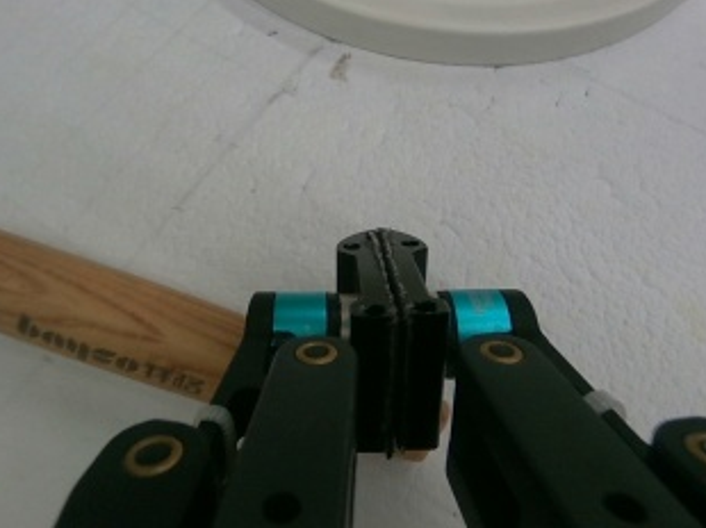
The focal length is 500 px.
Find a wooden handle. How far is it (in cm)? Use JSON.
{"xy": [48, 299], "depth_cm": 10.9}
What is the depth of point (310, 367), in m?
0.067
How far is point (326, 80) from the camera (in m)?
0.145
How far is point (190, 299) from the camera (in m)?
0.111
